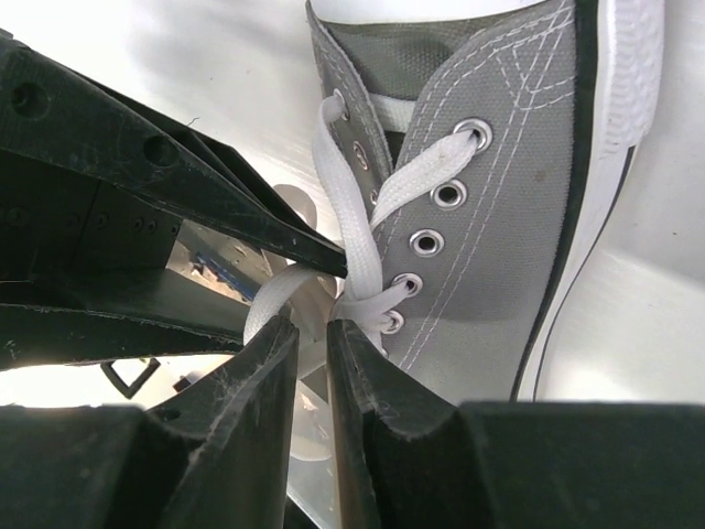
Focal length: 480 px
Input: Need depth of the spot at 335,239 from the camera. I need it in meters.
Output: approx. 0.249 m
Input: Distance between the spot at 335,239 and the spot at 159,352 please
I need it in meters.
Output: approx. 0.126 m
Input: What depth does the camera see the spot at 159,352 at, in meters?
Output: approx. 0.140 m
